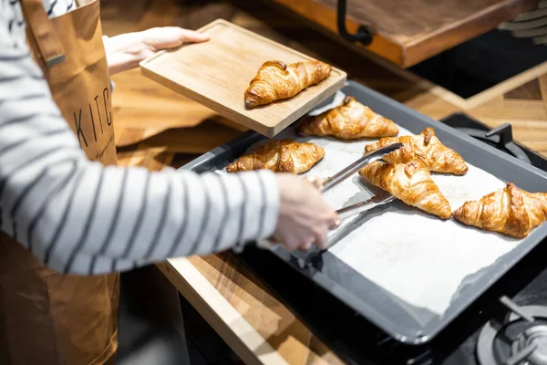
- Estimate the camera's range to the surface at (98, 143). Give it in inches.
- 41.3 inches
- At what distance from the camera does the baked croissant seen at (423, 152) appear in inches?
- 44.7 inches
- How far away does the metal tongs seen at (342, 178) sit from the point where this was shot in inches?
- 40.4 inches
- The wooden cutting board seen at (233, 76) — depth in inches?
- 47.4 inches
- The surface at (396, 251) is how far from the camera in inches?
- 41.2 inches
